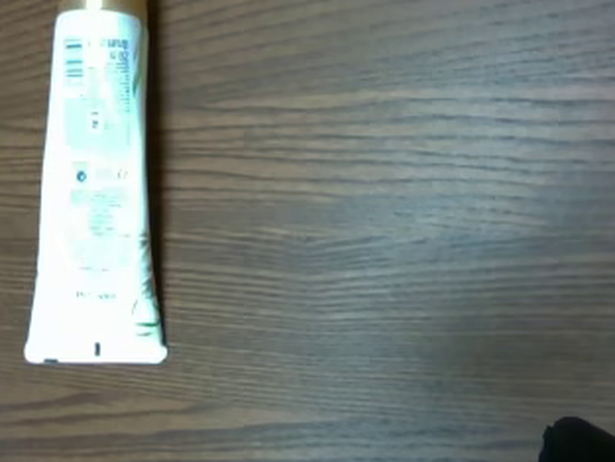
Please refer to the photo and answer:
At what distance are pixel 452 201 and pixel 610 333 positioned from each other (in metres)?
0.089

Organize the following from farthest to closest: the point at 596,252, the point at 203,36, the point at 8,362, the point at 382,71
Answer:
the point at 8,362
the point at 203,36
the point at 382,71
the point at 596,252

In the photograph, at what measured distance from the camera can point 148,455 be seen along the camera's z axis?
0.357 meters

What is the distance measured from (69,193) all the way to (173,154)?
6.1 centimetres

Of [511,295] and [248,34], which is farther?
[248,34]

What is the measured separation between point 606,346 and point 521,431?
0.177 ft

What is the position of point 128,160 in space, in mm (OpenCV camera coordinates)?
(-94, -37, 324)

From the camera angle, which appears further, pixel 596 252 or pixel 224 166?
pixel 224 166

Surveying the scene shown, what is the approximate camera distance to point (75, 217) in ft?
1.077

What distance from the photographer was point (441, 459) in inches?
12.49

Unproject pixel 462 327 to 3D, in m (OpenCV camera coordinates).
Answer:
(0.073, 0.045, 0.314)

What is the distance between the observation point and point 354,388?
12.88 inches

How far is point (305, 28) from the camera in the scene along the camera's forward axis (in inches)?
13.03

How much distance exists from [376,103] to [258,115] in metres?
0.062

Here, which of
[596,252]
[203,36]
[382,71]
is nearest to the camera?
[596,252]

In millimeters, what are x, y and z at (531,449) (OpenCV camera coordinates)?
(102, 100, 307)

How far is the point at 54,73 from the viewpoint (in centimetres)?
32.1

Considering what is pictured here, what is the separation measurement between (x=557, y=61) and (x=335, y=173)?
114 millimetres

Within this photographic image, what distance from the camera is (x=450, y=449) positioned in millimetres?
316

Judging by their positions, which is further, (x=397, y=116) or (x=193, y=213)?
(x=193, y=213)

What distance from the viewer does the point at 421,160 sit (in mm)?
318

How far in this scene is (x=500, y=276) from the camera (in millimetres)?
310

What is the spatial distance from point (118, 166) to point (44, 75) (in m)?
0.100
